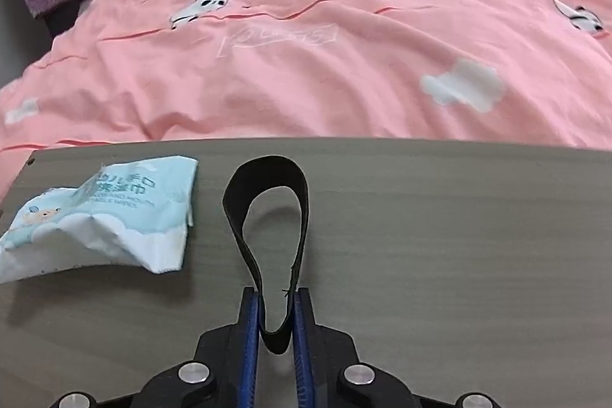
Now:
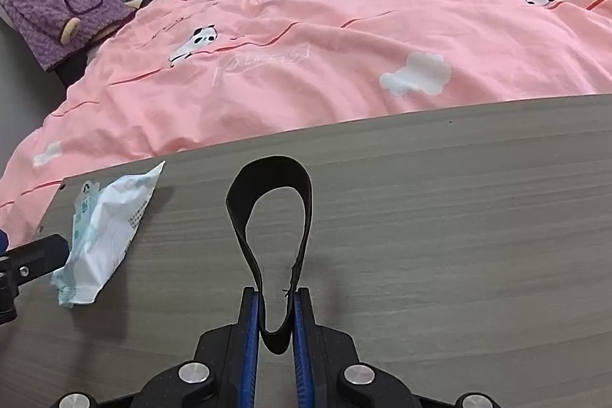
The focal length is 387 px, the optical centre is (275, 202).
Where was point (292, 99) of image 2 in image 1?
[313, 87]
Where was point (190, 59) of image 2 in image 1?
[195, 23]
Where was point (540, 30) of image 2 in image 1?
[592, 60]
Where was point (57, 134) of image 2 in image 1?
[35, 89]
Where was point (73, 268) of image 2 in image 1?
moved
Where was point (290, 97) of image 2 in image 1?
[312, 85]
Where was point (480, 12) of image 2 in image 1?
[529, 27]
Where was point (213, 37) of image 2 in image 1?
[223, 2]
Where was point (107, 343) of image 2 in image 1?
hidden
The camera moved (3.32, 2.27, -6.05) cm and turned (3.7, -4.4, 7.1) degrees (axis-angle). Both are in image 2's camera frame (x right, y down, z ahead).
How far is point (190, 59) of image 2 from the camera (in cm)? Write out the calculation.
In image 1: (195, 23)
Lens distortion: too large to triangulate
Depth: about 56.5 cm
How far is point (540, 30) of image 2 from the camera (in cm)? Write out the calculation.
In image 1: (592, 60)
Lens distortion: too large to triangulate
Depth: about 32.8 cm
